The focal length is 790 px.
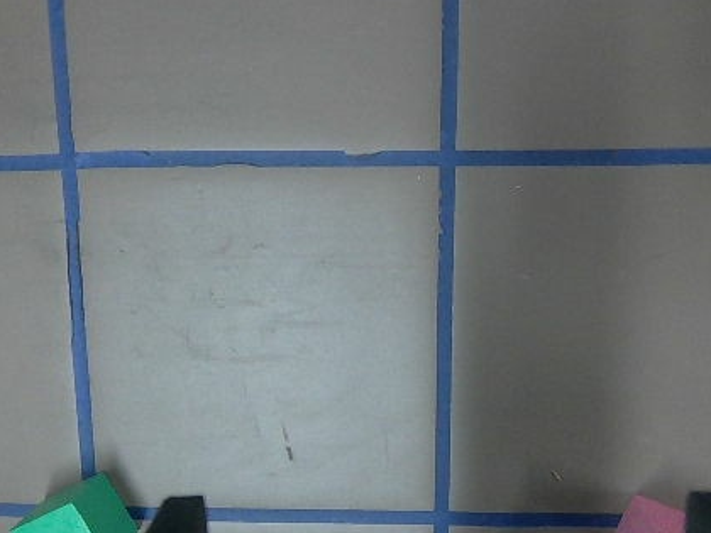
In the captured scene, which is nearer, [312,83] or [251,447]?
[312,83]

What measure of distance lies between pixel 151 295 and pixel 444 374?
0.197 meters

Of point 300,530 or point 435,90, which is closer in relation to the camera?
point 435,90

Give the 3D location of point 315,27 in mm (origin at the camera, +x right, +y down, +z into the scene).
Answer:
(-24, -144, 491)

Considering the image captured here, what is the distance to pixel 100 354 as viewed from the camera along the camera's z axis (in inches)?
20.79

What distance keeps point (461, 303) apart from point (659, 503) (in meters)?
0.188

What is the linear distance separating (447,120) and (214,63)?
0.485 feet

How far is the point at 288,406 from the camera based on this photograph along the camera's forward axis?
522 millimetres

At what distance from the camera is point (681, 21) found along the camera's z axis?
1.550 feet

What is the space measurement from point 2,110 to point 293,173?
188 mm

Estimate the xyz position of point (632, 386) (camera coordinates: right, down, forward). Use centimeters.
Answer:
(17.9, 7.8, 50.1)

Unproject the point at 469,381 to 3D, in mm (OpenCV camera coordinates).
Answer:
(74, 75, 510)

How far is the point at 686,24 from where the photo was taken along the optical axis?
47.3 centimetres

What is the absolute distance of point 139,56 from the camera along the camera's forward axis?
1.647 ft

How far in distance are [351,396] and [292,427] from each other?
0.148 ft

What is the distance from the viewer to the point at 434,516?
523 mm

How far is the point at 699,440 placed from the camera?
50.2cm

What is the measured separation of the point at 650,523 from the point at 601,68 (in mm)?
280

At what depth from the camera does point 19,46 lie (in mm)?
508

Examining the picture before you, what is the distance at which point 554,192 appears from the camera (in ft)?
1.610

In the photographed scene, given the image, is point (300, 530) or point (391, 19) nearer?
point (391, 19)
